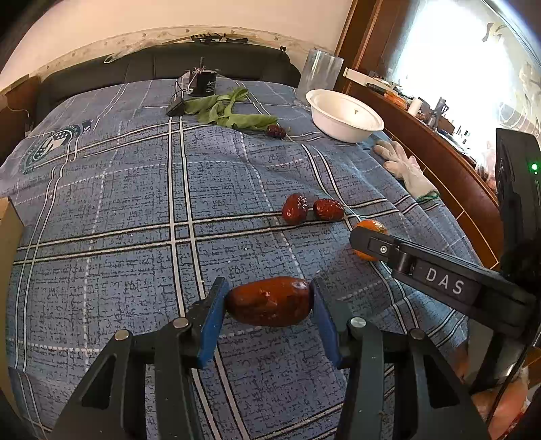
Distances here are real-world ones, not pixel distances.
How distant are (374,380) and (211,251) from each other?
0.13 meters

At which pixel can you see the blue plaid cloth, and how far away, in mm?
(135, 237), 131 mm

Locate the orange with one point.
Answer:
(372, 225)

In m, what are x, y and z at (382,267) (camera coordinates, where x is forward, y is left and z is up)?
(0.168, -0.104, -0.036)

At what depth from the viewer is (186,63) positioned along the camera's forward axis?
2.691 ft

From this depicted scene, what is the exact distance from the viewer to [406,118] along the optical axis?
0.57 m

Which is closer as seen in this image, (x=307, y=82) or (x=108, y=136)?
(x=108, y=136)

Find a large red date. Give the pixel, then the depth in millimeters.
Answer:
[270,301], 101 millimeters

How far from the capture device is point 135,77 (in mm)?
745

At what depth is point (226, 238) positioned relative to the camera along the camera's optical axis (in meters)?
0.15

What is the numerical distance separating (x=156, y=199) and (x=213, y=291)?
104mm

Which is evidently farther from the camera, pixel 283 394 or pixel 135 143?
pixel 135 143

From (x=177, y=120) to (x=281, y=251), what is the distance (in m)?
0.24

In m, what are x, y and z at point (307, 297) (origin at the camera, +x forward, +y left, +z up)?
(0.107, -0.021, -0.038)

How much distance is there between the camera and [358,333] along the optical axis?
0.07m

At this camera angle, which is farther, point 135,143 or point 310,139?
point 310,139

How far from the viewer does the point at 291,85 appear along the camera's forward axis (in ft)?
3.48

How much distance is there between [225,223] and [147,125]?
0.21m

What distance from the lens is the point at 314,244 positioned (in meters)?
0.17

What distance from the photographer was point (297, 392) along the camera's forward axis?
92 mm
